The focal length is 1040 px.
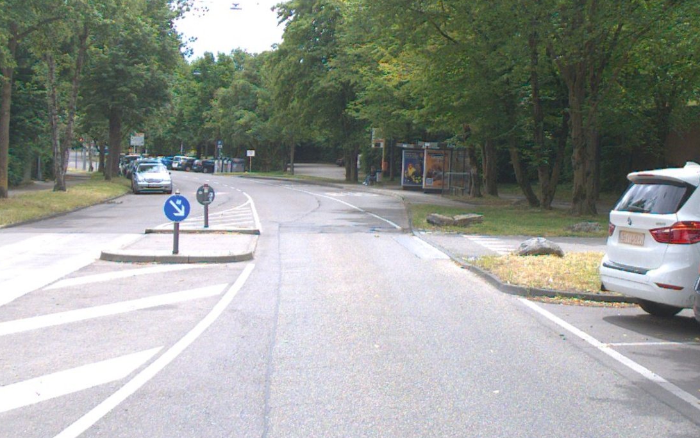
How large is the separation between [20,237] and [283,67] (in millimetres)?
57969

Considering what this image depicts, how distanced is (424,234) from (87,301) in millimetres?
11807

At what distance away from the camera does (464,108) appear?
36.1 meters

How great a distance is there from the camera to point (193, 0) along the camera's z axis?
62851 mm

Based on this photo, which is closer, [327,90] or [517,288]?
[517,288]

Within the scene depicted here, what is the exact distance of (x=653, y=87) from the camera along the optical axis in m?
37.9

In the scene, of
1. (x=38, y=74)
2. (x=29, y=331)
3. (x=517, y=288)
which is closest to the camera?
(x=29, y=331)

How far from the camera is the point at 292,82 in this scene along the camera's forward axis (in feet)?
250

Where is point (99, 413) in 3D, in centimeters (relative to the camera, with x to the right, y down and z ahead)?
(-155, 115, 654)

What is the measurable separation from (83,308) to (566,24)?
61.1 feet

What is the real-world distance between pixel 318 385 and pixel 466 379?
3.76ft

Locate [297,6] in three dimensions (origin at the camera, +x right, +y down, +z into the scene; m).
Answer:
(-3.67, -14.13, 71.75)

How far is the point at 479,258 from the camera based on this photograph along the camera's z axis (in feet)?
57.7

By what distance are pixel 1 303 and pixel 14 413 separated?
17.4 feet

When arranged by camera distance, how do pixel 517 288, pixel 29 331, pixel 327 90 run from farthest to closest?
pixel 327 90, pixel 517 288, pixel 29 331

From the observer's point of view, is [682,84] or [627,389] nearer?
[627,389]

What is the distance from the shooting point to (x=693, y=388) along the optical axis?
24.6ft

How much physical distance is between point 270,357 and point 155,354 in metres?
0.94

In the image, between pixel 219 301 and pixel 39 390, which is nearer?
pixel 39 390

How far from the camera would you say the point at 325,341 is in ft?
29.8

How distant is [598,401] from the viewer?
7.06 m

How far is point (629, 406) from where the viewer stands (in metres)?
6.92

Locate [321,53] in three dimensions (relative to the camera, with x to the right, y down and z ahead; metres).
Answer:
(-1.91, -10.67, 69.66)
